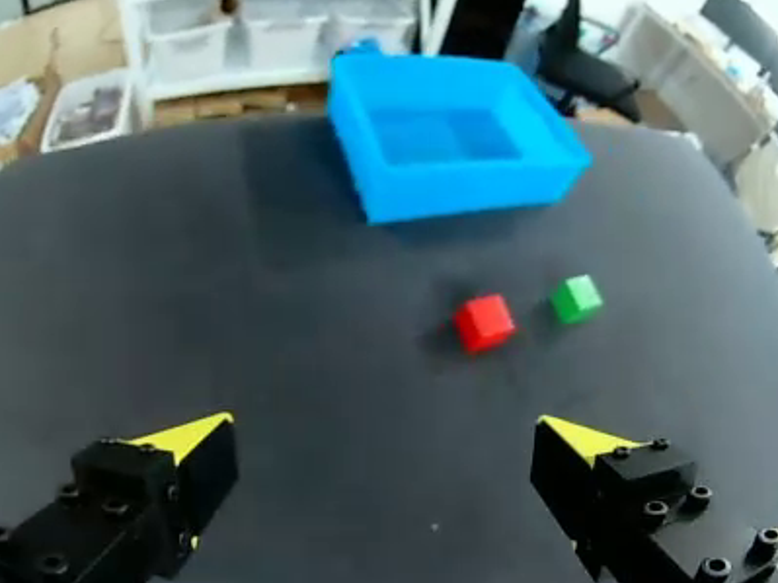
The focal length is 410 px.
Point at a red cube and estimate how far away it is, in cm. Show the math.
Location: (486, 324)
Endpoints: (475, 299), (493, 346)
Apparent size = √((493 − 475)² + (346 − 299)²) = 50 px
Actual size ≈ 3.9 cm
Distance = focal length × actual size / apparent size = 410 × 3.9 / 50 = 32.0 cm
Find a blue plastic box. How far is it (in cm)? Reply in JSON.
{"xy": [447, 135], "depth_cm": 43.9}
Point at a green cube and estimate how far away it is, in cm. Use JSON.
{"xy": [576, 301], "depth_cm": 32.3}
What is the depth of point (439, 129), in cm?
44.2
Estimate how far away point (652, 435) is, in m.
0.30
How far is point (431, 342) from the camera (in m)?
0.31
